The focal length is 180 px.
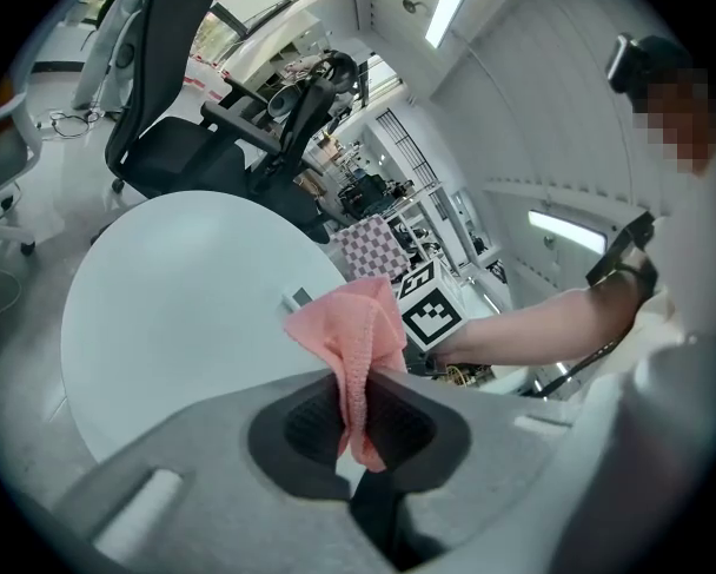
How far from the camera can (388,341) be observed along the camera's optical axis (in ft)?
0.334

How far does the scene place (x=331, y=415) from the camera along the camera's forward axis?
3.46 inches

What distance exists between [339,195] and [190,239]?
3.066 meters

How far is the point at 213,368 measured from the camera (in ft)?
0.427

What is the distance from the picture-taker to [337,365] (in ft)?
0.315

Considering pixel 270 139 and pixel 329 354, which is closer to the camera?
pixel 329 354

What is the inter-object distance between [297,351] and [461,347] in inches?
8.77

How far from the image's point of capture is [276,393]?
0.067 metres

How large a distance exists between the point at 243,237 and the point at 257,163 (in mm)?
753

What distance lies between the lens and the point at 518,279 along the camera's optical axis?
3.416 metres

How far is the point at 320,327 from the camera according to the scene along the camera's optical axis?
0.102 meters

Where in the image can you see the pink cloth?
(352, 325)

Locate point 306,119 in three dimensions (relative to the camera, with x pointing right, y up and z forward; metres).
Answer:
(-0.180, 0.597, 0.475)

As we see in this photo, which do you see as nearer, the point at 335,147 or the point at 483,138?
the point at 483,138

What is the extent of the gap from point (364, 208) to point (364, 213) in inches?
4.66

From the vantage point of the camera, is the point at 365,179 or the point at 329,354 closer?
the point at 329,354

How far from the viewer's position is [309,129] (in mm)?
500

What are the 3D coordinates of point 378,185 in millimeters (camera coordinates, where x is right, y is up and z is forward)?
(376, 1811, 2910)
